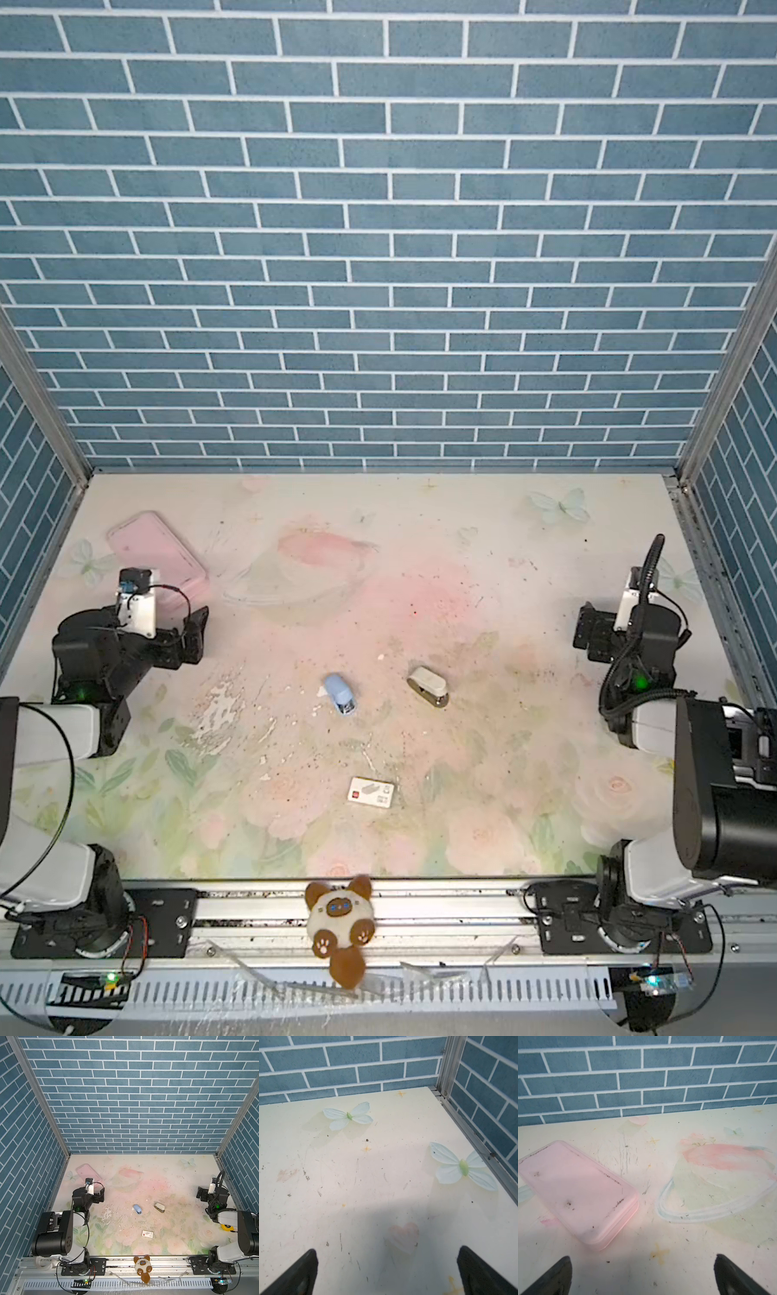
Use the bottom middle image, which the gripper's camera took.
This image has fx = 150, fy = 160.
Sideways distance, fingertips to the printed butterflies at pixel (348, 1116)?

left 0.077 metres

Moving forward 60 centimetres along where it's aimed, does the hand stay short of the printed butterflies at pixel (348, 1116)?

no

